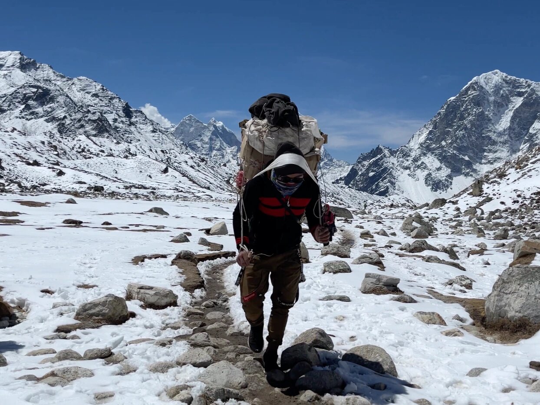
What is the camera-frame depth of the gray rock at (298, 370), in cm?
543.0
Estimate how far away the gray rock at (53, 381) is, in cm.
454.3
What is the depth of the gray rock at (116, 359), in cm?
570.3
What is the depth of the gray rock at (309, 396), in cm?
492.2
